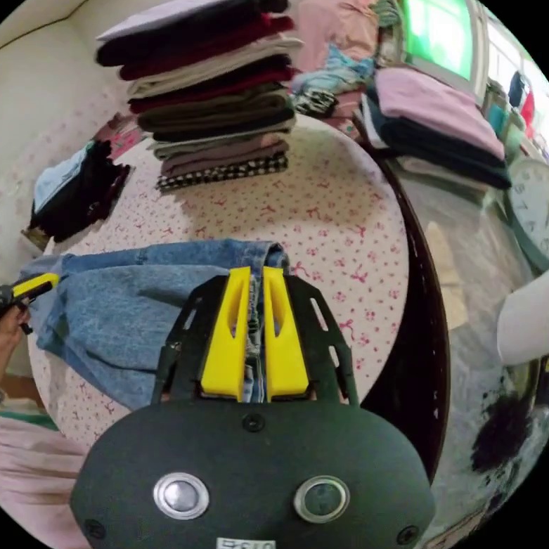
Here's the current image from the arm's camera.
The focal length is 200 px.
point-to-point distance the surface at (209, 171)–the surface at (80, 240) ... 63.5 centimetres
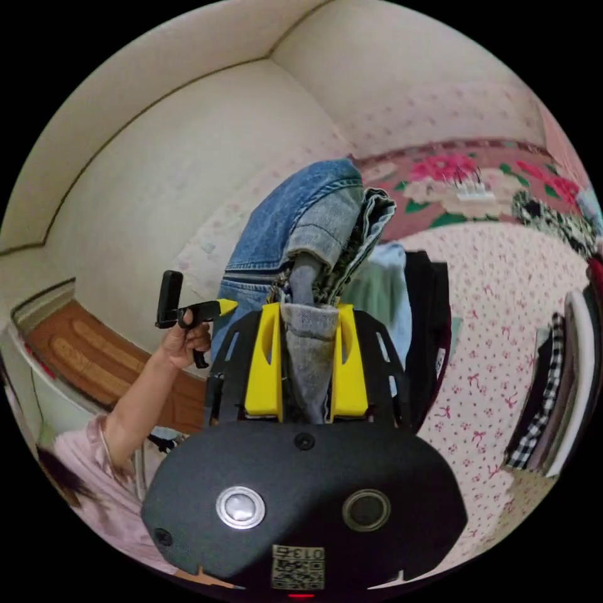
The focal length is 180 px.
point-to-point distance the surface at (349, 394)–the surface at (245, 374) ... 4.5 centimetres
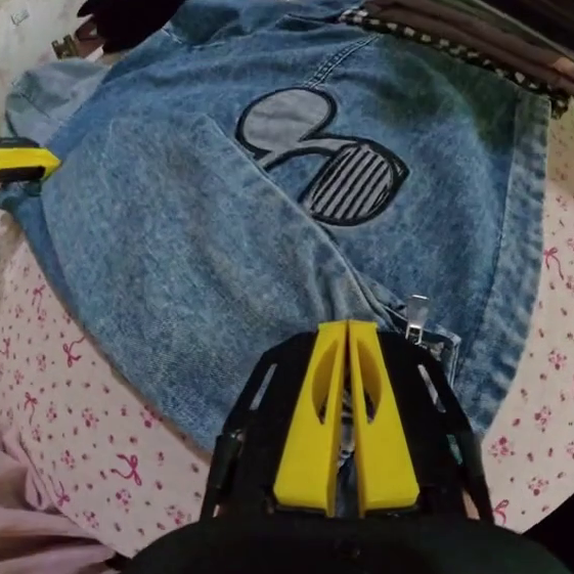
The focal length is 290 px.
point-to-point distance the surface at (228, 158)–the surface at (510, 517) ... 42.6 centimetres
